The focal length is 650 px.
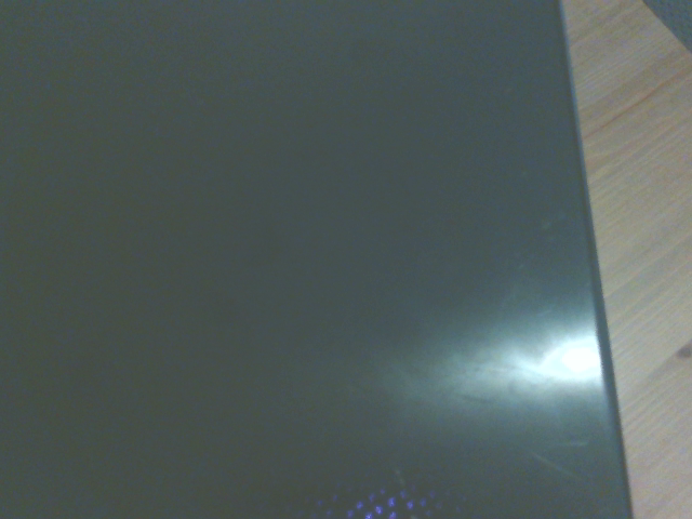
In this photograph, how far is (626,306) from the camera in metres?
0.32

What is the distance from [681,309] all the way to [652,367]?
3.4 cm

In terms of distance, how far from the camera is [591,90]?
352 millimetres

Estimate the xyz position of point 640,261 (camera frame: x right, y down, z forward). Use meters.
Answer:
(0.146, -0.003, 0.324)

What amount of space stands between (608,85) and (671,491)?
0.679 feet

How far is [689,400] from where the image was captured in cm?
30.5

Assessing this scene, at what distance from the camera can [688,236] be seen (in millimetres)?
332

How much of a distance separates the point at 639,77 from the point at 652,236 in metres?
0.09

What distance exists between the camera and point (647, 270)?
1.060 feet

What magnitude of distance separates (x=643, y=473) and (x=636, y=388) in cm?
3.7

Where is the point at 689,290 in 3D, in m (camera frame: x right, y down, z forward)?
(0.169, 0.011, 0.323)

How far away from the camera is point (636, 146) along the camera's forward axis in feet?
1.13

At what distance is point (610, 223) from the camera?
0.33 metres

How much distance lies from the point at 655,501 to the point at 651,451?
0.02m

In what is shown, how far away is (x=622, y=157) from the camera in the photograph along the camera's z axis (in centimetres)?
34.2

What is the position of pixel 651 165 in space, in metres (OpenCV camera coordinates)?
(0.160, -0.053, 0.343)

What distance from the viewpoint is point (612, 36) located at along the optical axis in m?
0.37
